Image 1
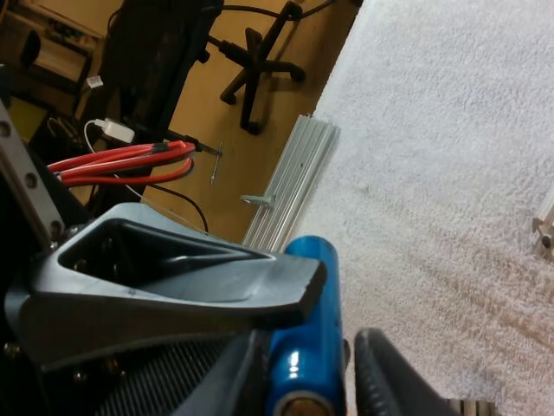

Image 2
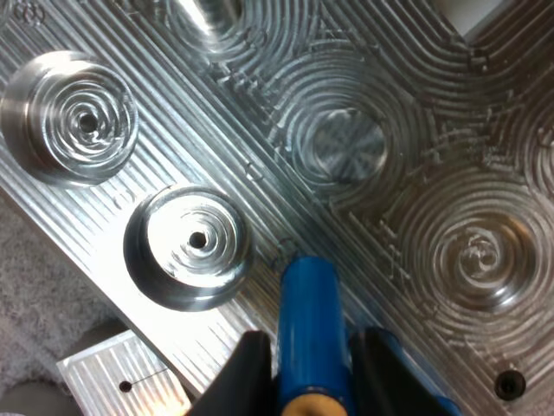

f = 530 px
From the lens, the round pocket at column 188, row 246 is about 16.8cm away.
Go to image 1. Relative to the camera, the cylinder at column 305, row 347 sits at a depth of 12.5cm.
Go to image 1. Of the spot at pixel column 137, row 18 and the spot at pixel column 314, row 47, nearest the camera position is the spot at pixel column 137, row 18.
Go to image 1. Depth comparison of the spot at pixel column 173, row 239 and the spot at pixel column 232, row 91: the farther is the spot at pixel column 232, row 91.
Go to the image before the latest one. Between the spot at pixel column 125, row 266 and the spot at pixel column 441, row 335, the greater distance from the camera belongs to the spot at pixel column 441, row 335.
